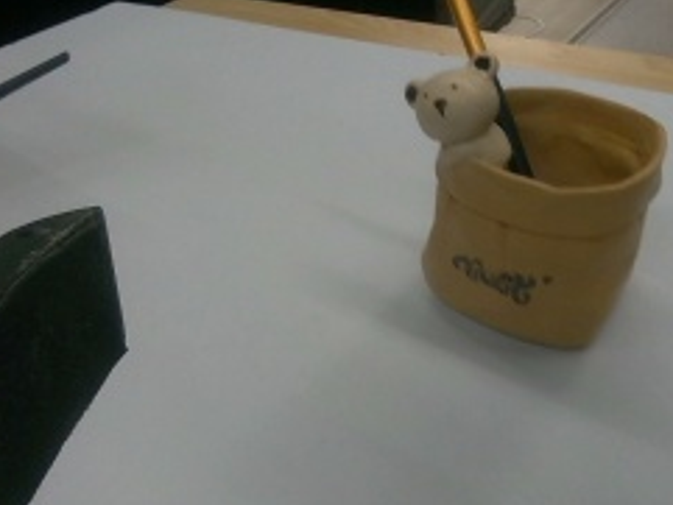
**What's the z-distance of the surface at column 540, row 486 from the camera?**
About 19.2 cm.

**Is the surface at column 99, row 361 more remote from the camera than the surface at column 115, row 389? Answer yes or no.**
No.

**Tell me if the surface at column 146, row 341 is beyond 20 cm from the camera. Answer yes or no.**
Yes.

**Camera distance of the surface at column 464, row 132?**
About 19.8 cm.

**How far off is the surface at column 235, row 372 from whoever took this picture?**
About 24.8 cm.

